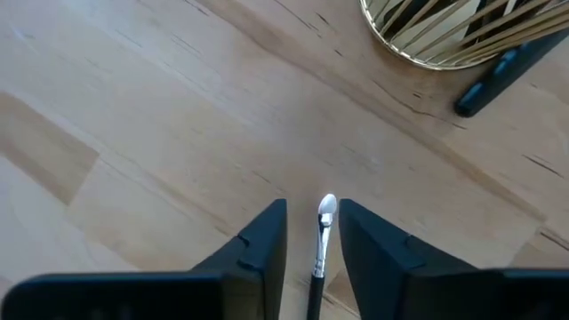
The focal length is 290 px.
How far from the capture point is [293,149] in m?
0.127

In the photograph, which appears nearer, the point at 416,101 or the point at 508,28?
the point at 508,28

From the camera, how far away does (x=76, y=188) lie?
131 millimetres

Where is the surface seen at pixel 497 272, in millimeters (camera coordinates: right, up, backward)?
(27, -15, -37)

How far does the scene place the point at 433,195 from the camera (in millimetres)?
128

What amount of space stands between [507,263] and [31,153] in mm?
222

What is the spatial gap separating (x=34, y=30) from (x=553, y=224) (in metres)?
0.244

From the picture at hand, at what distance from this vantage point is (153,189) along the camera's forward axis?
13.0 cm

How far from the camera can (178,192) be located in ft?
0.427

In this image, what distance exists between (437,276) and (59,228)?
0.157 metres

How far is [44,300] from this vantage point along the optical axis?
35 millimetres

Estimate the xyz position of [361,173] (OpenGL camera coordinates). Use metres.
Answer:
(0.031, -0.006, -0.127)

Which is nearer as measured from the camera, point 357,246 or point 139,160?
point 357,246

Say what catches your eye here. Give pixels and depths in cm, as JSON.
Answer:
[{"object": "dark stick", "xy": [499, 76], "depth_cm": 11.7}]

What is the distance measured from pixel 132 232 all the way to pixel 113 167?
0.031m

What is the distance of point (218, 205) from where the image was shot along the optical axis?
5.13 inches

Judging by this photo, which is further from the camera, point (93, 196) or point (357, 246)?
point (93, 196)

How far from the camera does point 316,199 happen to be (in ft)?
0.424
